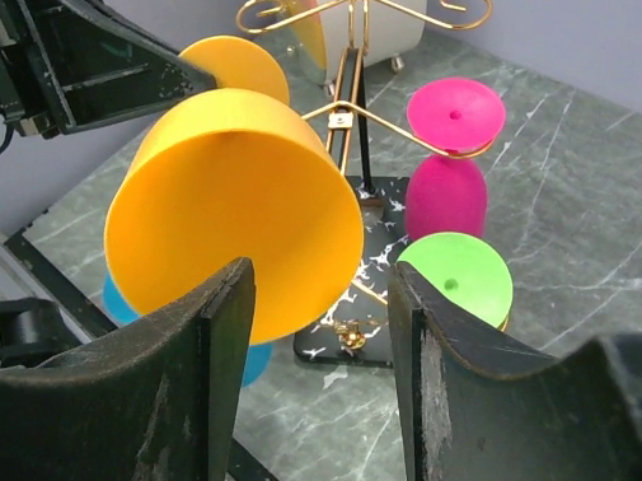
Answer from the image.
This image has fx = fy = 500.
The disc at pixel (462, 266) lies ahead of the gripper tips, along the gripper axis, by 9.6 centimeters.
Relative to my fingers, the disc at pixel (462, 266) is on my right.
